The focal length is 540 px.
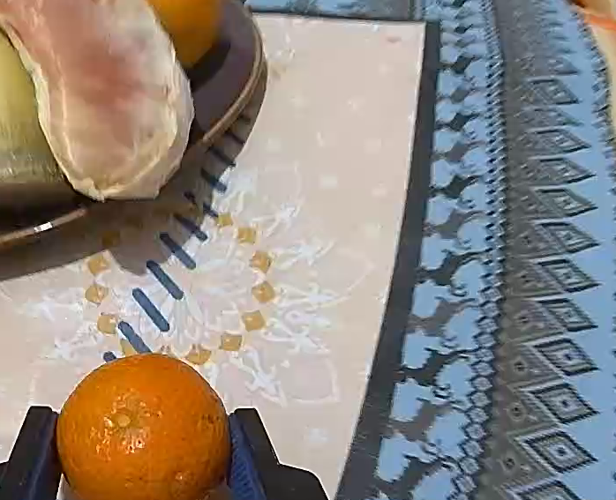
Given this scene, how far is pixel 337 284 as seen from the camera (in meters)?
0.16

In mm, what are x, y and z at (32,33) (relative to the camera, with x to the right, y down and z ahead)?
(-72, -62, 129)

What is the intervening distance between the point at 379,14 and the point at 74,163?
17.2 centimetres

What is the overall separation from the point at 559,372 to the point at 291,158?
0.353ft

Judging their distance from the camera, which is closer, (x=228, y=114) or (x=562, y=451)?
(x=562, y=451)

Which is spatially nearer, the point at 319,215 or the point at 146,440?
the point at 146,440

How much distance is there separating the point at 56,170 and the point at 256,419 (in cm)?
8.2

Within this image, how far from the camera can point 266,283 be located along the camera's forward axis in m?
0.15

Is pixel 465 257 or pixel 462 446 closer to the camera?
pixel 462 446

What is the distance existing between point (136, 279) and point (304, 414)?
0.06 metres

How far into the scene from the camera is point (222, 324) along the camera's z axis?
14.6cm

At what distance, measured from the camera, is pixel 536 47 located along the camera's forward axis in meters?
0.22

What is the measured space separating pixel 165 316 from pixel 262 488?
0.07 m

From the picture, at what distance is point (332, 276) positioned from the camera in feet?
0.52

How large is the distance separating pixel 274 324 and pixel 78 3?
0.347ft

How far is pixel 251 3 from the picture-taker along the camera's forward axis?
0.821 feet

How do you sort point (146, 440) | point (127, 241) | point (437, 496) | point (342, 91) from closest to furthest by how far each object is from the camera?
point (146, 440), point (437, 496), point (127, 241), point (342, 91)

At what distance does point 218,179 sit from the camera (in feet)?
0.57

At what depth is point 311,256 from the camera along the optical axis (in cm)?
16.0

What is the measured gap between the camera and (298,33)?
0.749 ft

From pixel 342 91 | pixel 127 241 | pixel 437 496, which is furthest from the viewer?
pixel 342 91

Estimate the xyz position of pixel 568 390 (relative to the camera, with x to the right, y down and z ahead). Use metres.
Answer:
(0.078, 0.037, 0.141)

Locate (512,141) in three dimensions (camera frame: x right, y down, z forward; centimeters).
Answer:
(7.7, -3.9, 18.9)
